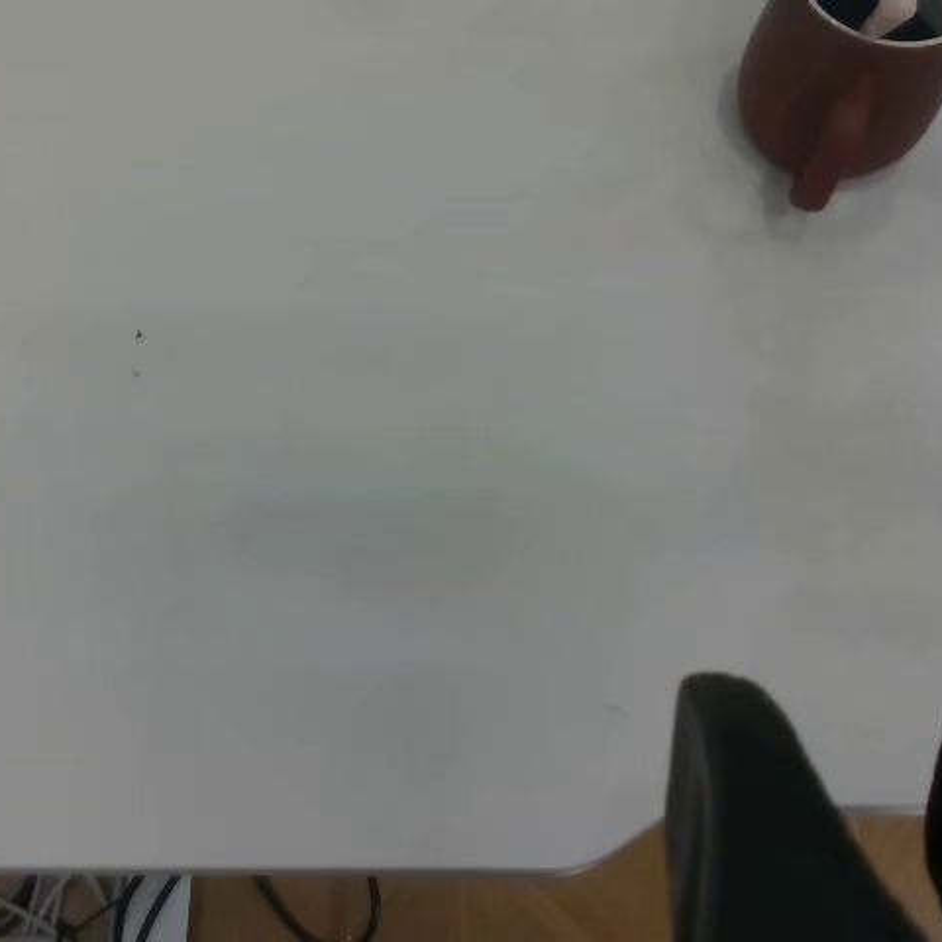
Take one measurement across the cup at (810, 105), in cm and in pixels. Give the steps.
Actual span ≈ 9.1 cm
Edge pixels: (736, 105), (941, 105)
Span in the image = 941 − 736 = 205 px
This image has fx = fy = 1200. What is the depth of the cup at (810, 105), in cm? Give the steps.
Distance from the camera = focal length × actual span ÷ span in the image = 1200 × 9.1 ÷ 205 = 53.3 cm
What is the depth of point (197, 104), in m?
0.590
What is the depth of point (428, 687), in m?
0.467
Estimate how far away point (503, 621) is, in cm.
47.9
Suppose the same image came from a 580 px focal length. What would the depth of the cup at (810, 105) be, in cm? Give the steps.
Distance from the camera = focal length × actual span ÷ span in the image = 580 × 9.1 ÷ 205 = 25.7 cm
